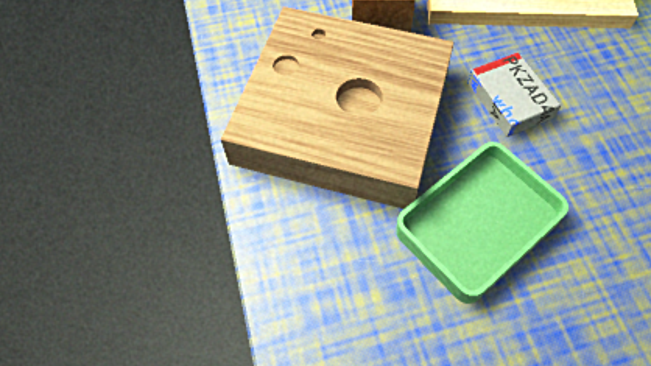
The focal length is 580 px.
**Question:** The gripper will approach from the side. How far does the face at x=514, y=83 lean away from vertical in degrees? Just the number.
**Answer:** 90

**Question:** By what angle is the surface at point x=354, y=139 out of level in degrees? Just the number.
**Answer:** 0

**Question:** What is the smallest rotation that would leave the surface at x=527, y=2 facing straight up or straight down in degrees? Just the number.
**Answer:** 0

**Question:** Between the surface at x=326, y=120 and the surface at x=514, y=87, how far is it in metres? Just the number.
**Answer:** 0.14

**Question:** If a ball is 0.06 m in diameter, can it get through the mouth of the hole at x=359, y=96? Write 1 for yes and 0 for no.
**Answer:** 0

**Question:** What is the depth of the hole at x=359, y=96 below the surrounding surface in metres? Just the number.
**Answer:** 0.01

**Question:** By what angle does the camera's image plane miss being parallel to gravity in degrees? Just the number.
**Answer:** 62

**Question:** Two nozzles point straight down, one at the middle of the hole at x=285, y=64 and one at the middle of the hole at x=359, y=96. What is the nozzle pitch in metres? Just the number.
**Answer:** 0.06

